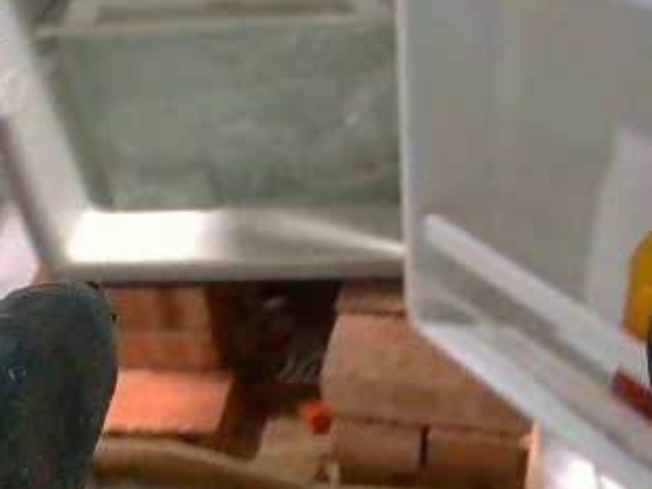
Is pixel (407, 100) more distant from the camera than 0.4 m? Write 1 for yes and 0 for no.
1
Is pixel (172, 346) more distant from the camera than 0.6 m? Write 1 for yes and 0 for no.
1
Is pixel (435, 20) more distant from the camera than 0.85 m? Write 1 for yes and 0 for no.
0
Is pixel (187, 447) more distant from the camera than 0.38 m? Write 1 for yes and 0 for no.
1
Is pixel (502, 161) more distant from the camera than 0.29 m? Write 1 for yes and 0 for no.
1
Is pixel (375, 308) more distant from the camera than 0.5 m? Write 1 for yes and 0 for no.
1
